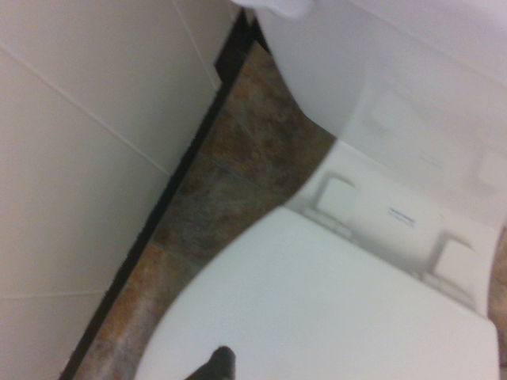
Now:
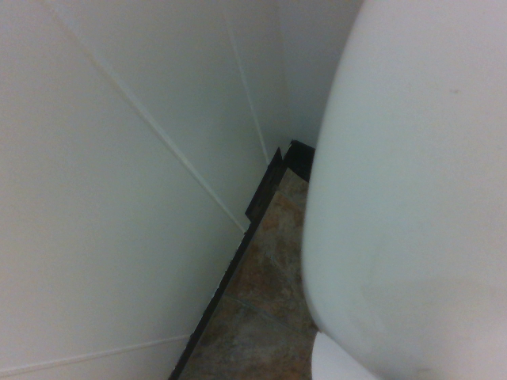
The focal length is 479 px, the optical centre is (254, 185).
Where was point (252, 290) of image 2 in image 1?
[225, 152]
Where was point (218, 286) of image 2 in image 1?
[193, 138]
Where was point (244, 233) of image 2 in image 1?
[215, 91]
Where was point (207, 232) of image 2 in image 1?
[178, 60]
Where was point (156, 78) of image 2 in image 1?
out of view
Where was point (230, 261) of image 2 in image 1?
[204, 117]
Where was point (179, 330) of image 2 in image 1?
[159, 160]
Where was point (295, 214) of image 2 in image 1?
[263, 86]
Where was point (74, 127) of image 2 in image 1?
out of view
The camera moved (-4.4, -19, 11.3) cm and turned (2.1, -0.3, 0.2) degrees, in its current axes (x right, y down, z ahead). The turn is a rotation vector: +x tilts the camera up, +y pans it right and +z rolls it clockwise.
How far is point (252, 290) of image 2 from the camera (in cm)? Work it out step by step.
Match in image 1: (225, 152)
Lens distortion: small
With the camera's turn undone = (225, 152) rotated by (-2.1, 0.3, -0.2) degrees = (227, 170)
Shift in y = 170 − 290 = -120 px
Pixels from centre = 170 − 185 = -15 px
Depth = (focal length × move down − pixels from centre × move ahead) / shift = (479 × (-19) − (-15) × 11.3) / (-120) = (-9101 − (-169.5)) / (-120) = -8931.5 / (-120) = 74.4 cm
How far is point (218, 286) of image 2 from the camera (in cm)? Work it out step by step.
Match in image 1: (193, 138)
Lens distortion: small
With the camera's turn undone = (193, 138) rotated by (-2.1, 0.3, -0.2) degrees = (196, 156)
Shift in y = 156 − 286 = -130 px
Pixels from centre = 156 − 185 = -29 px
Depth = (focal length × move down − pixels from centre × move ahead) / shift = (479 × (-19) − (-29) × 11.3) / (-130) = (-9101 − (-327.7)) / (-130) = -8773.3 / (-130) = 67.5 cm
